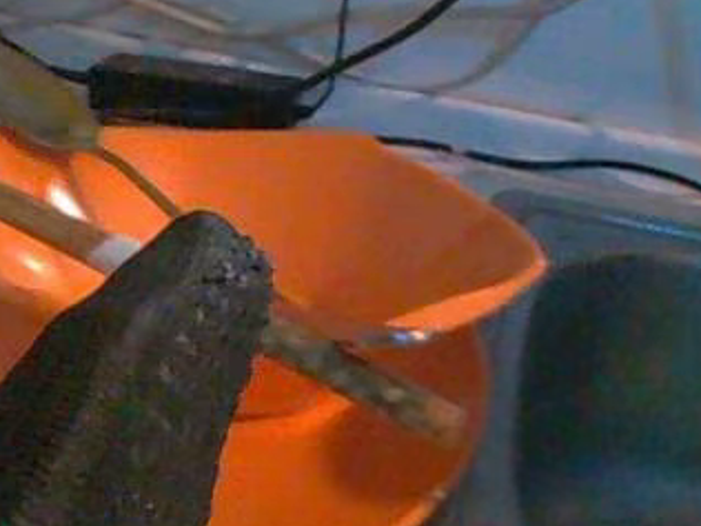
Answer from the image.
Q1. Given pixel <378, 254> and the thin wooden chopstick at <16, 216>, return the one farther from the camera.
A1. Pixel <378, 254>, I'd say.

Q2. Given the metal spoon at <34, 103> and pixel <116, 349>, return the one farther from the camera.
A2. The metal spoon at <34, 103>, I'd say.

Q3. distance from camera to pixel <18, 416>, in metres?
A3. Estimated at 0.070 metres.

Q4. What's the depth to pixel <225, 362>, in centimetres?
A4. Around 9.0 centimetres.

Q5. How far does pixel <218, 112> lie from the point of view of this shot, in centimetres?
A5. The depth is 57.6 centimetres.

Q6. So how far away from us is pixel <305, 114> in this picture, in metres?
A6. About 0.593 metres.

